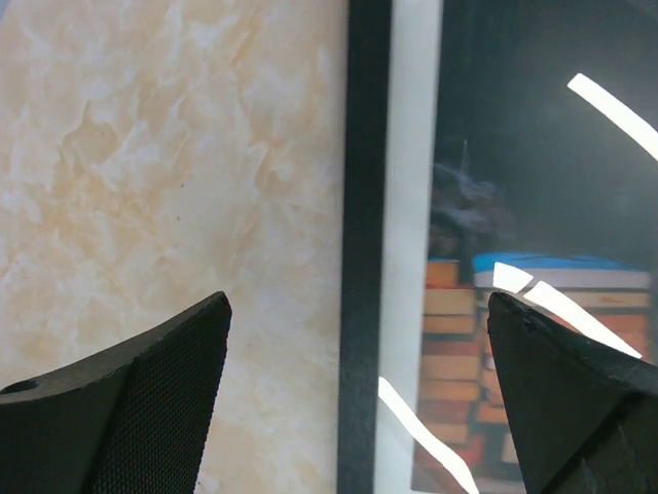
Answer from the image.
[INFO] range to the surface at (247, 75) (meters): 0.234
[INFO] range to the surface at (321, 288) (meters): 0.246
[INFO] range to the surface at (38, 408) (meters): 0.064
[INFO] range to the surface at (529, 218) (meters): 0.212
